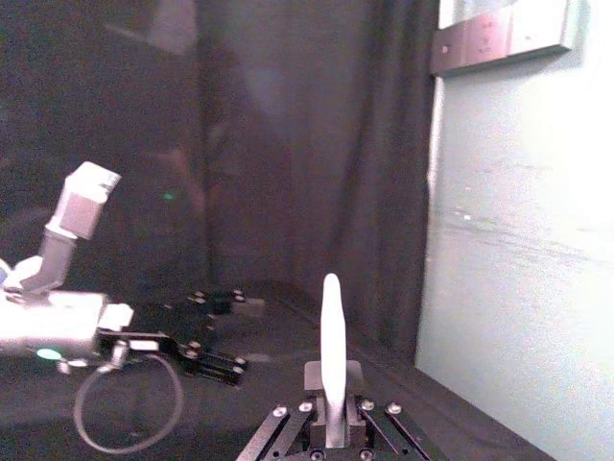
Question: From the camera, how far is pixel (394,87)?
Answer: I'd estimate 81.4 cm.

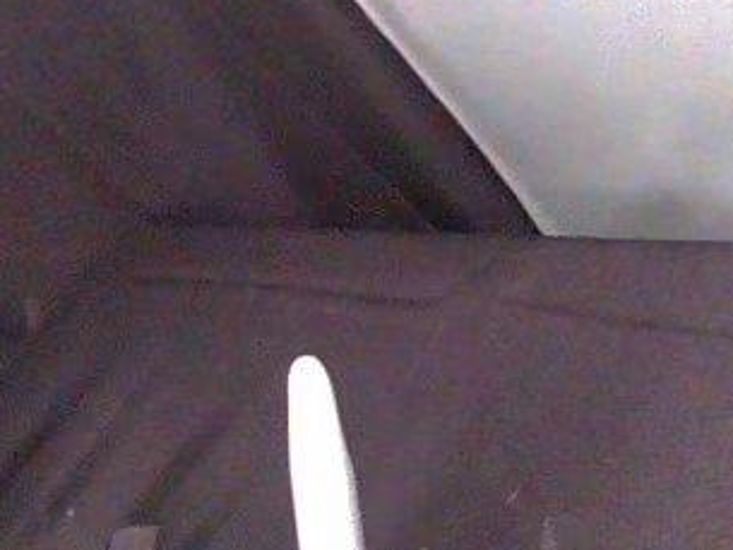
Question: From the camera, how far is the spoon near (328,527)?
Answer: I'd estimate 15.9 cm.

